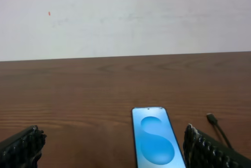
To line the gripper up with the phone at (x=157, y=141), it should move 0.073 metres right and 0.142 metres down.
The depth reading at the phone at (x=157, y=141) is 0.271 metres.
